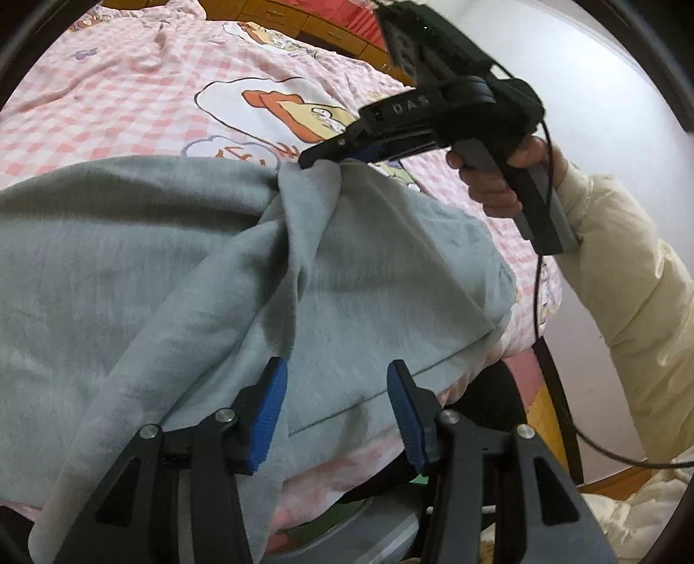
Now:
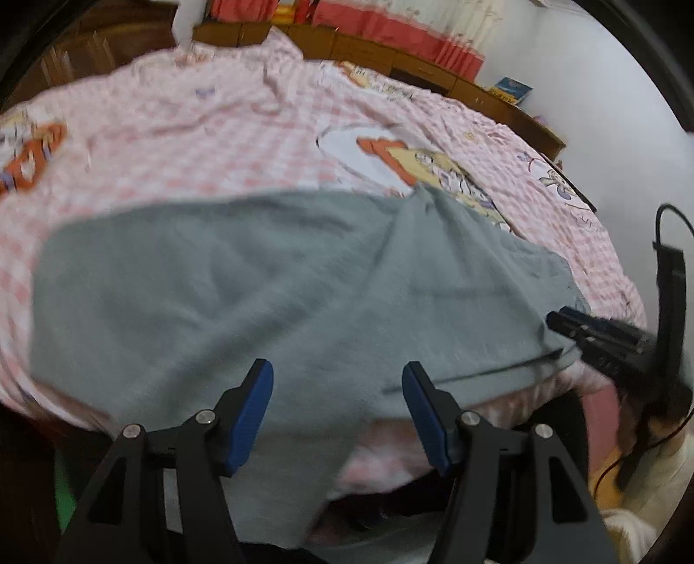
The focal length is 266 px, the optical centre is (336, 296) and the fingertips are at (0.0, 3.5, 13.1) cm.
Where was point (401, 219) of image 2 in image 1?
[289, 192]
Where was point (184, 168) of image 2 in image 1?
[32, 146]
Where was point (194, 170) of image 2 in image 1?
[41, 147]
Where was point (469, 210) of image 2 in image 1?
[375, 168]
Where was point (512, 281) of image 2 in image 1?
[432, 255]
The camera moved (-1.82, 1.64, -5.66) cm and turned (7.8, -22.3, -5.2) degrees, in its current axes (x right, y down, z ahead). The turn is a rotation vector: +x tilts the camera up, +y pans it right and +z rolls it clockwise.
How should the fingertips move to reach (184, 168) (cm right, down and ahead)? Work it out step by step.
Match in image 1: (32, 146)
Lens distortion: too large to triangulate
Depth by eye ≈ 21.7 cm
Right of the camera ≈ -15.4 cm
Down from the camera ≈ -13.0 cm
From the fingertips = (right, down, depth) - fingertips = (-15.4, -13.0, 21.7) - (0.0, 3.5, 13.1) = (-15.4, -16.5, 8.6) cm
Between the fingers? no
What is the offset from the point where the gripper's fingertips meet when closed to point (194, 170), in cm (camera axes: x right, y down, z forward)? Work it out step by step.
Match in image 1: (41, 147)
Lens distortion: too large to triangulate
Depth by eye ≈ 21.8 cm
Right of the camera ≈ -14.2 cm
Down from the camera ≈ -12.6 cm
From the fingertips = (right, down, depth) - fingertips = (-14.2, -12.6, 21.8) - (0.0, 3.5, 13.1) = (-14.2, -16.1, 8.7) cm
Between the fingers? no
